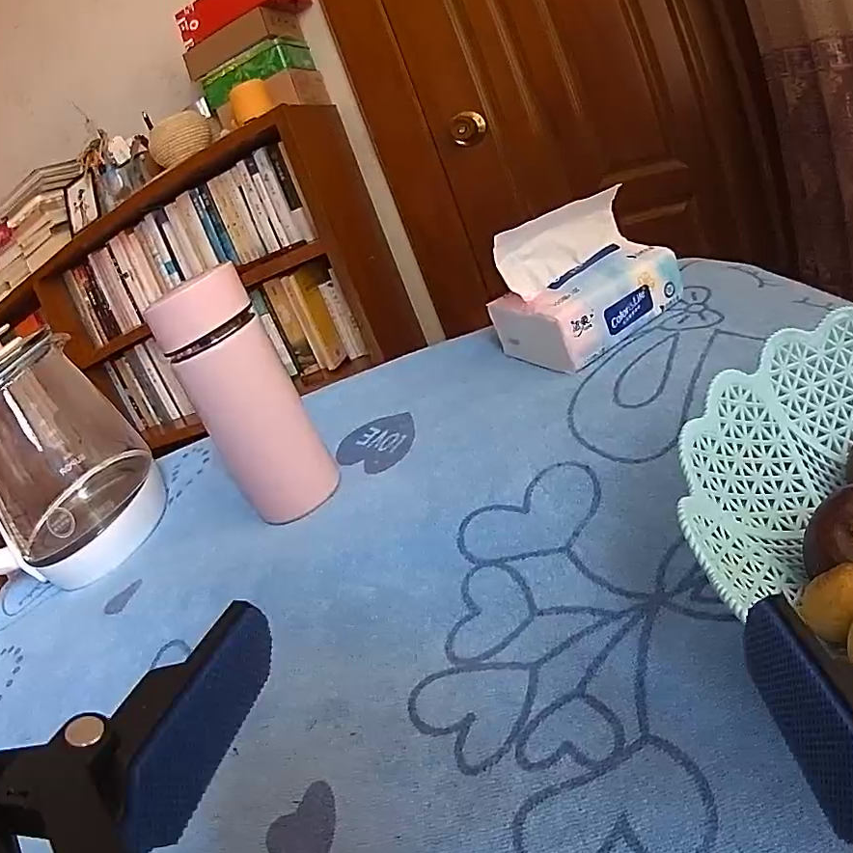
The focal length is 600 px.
Would you need to subtract from the pink flask's x-coordinate to reach the centre's x?
Options: yes | no
no

Suppose the image is cut down the middle and the two halves trade places. Would the pink flask then sit in the left-hand half?
Options: no | yes
no

Say someone nudges the tissue pack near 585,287 straight toward the middle of the picture. Would it slide left or right?
Options: right | left
left

If the camera pans right, does the pale green lattice basket near 778,430 leave the frame earlier or later than whatever is at the centre right now?
Options: later | earlier
later

